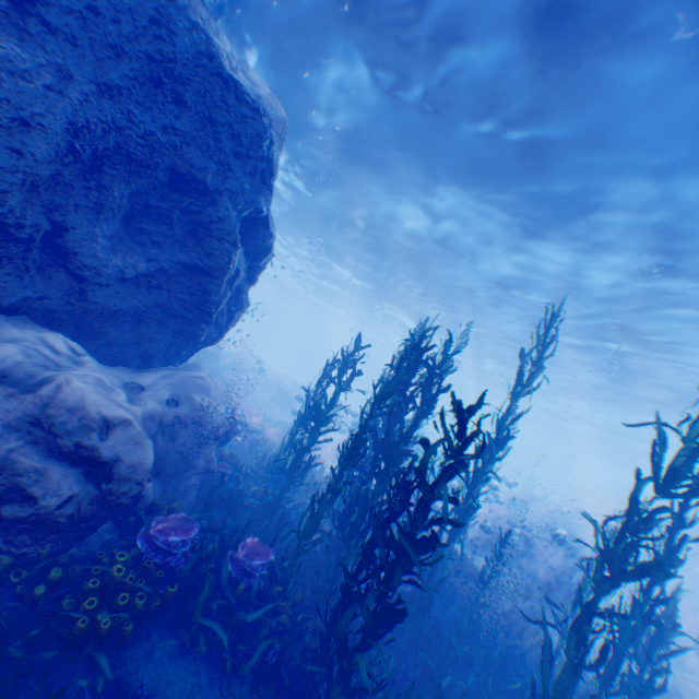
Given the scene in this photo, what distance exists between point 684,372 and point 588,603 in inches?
661

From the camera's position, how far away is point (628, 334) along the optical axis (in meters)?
15.8

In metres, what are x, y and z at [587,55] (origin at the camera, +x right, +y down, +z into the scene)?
(4.63, -5.73, 6.81)

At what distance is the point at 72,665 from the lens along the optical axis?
183 inches

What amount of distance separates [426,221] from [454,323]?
13.2m

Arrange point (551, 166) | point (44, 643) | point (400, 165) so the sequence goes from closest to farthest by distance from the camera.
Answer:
point (44, 643) → point (551, 166) → point (400, 165)

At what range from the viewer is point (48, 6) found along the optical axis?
5.10 m

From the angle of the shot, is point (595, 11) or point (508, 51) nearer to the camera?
point (595, 11)

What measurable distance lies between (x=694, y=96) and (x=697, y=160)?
62.8 inches

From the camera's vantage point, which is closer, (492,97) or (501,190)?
(492,97)

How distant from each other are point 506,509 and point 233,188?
92.5ft

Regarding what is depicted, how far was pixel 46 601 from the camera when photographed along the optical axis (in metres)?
4.80

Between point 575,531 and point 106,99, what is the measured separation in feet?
110

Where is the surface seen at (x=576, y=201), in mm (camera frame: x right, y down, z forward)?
(6652, -4344, 10258)

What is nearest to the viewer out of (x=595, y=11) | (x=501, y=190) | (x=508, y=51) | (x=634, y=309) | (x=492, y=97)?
(x=595, y=11)

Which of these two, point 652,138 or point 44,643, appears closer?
point 44,643

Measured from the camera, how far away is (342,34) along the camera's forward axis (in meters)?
8.96

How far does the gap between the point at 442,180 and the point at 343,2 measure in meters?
5.78

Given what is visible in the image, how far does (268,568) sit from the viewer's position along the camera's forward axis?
6832 mm

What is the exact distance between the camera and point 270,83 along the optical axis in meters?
12.0

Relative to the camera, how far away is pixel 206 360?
2014 cm

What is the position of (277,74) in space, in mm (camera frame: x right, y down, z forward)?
(-2343, -8995, 11445)

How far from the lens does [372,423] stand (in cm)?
1038
